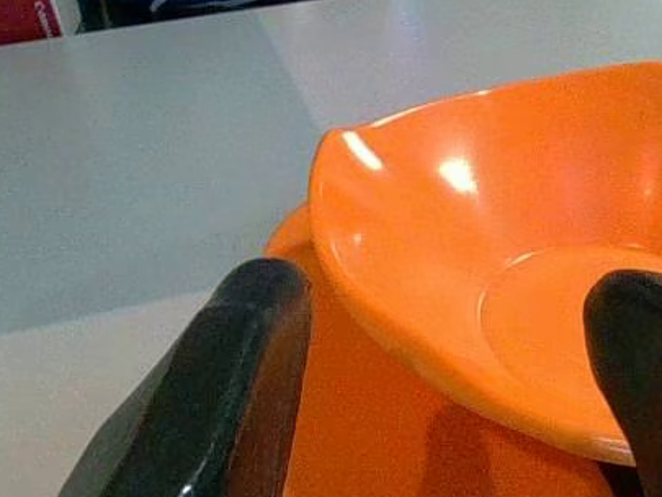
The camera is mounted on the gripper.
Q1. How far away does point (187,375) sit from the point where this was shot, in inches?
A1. About 2.8 inches

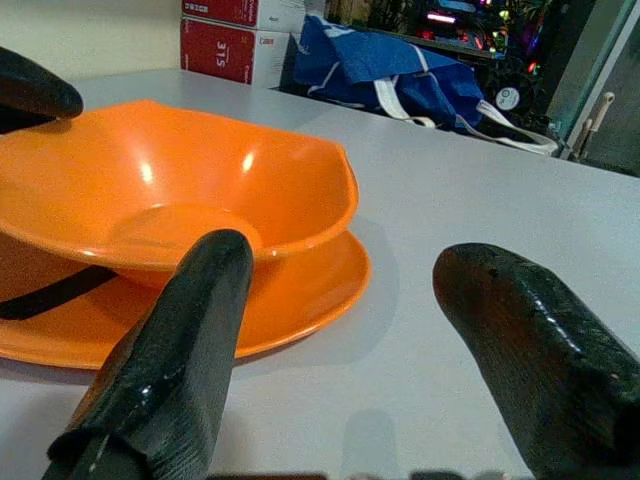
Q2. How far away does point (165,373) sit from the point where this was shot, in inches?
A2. About 2.3 inches

